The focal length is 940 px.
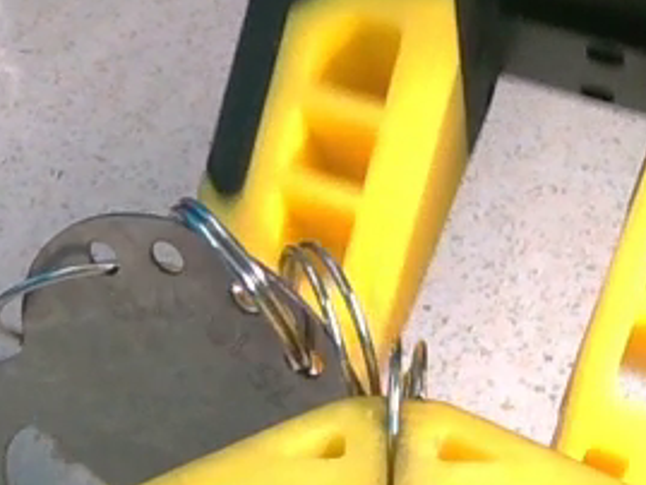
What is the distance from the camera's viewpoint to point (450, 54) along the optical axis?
11.3cm

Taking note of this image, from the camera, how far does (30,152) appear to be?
50.4 centimetres

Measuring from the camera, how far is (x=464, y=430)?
3.34 inches

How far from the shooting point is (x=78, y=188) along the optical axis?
19.00 inches

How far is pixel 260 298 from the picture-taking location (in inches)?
4.46

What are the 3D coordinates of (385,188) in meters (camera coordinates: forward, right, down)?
(0.115, 0.008, -0.007)

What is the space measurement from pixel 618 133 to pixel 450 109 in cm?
44.2

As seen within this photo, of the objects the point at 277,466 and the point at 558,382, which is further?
the point at 558,382

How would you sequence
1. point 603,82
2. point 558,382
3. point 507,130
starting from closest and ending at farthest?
point 603,82, point 558,382, point 507,130

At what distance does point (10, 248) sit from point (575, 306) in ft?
0.857

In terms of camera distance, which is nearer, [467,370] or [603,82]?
[603,82]

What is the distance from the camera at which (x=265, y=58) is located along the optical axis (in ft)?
0.386

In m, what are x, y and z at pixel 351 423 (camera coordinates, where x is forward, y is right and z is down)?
(0.087, 0.003, 0.016)

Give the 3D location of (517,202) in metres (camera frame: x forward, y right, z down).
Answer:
(0.481, 0.101, -0.021)

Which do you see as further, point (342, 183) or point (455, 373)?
point (455, 373)

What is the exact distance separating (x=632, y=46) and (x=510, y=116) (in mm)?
404

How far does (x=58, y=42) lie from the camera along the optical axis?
0.594 meters

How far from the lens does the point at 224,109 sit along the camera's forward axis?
120 millimetres

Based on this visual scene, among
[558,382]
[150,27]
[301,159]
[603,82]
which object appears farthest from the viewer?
[150,27]

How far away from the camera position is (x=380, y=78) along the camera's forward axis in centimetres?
12.2

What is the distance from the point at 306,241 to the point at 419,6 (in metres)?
0.033

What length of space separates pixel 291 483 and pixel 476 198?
41.5 cm

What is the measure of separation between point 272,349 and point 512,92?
0.471 meters
